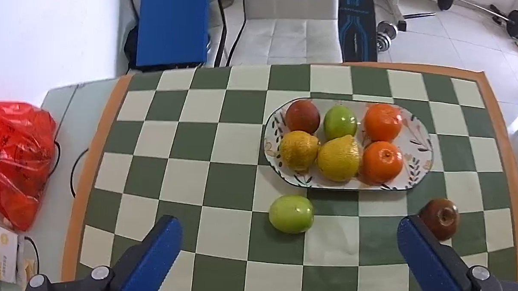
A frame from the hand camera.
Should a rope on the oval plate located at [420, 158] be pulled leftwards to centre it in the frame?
yes
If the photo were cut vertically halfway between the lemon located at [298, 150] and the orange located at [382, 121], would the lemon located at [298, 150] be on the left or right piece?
left
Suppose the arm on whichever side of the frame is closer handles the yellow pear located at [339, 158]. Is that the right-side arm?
yes
